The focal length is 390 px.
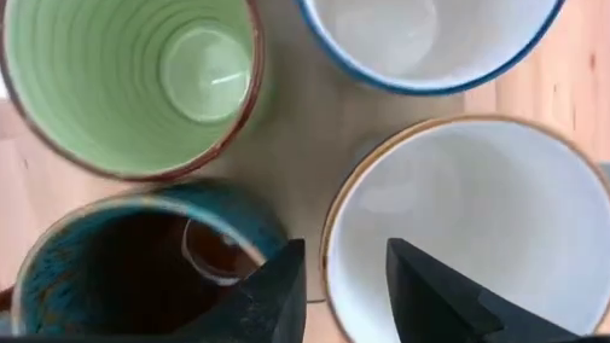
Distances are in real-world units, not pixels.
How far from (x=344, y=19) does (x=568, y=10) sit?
6.32 inches

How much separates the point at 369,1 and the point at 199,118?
0.398 feet

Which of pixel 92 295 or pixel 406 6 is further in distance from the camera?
pixel 406 6

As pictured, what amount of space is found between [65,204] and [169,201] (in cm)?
17.5

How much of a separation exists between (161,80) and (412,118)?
14.9 cm

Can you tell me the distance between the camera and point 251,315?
0.07 meters

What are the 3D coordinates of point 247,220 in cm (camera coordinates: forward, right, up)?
(16.2, -2.4, -2.0)

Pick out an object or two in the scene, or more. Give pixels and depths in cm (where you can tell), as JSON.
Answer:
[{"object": "white patterned mug", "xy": [431, 21], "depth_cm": 23.6}, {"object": "pale grey-white mug", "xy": [475, 244]}]

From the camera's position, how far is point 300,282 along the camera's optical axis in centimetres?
8.8

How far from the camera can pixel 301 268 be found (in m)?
0.09

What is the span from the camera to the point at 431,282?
2.96 inches

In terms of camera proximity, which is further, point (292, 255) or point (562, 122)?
point (562, 122)

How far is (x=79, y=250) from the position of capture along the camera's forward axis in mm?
157

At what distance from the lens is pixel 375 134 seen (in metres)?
0.25

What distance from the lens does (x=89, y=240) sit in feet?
0.53

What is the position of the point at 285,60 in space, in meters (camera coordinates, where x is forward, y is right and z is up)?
(0.241, -0.012, 0.067)

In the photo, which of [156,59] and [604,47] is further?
[604,47]

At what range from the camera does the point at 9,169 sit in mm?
269
